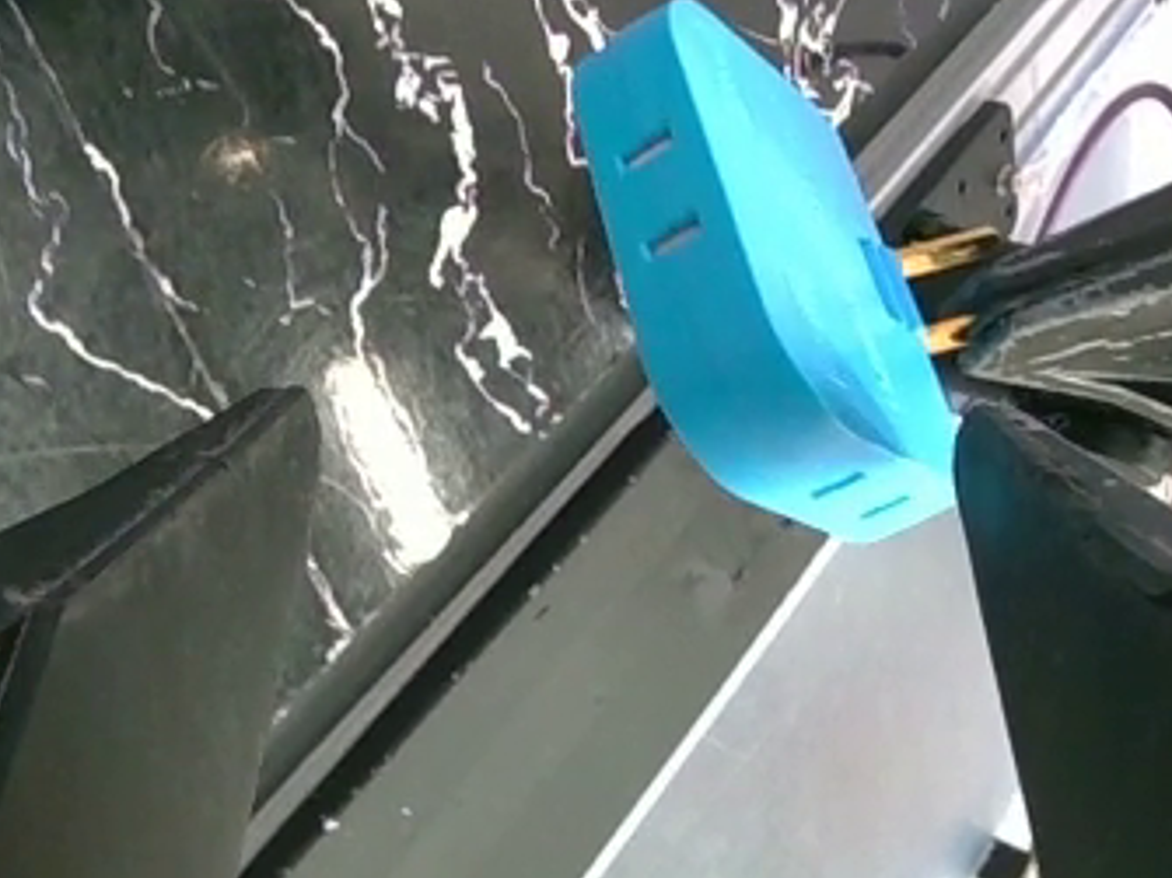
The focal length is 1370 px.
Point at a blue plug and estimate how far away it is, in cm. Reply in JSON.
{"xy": [757, 274], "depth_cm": 14.6}
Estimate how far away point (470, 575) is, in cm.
39.2
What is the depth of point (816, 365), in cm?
14.7
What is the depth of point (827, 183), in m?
0.182
